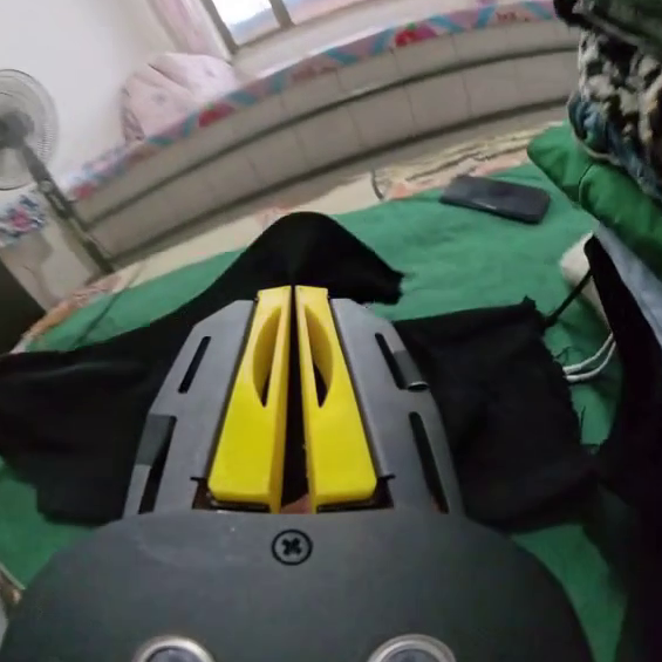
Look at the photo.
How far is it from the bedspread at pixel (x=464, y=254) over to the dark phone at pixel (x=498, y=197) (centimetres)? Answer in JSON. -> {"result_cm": 16.4}
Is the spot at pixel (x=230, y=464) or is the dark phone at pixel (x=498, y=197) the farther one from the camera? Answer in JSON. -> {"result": "dark phone at pixel (x=498, y=197)"}
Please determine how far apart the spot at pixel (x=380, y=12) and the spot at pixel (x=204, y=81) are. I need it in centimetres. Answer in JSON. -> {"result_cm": 162.5}
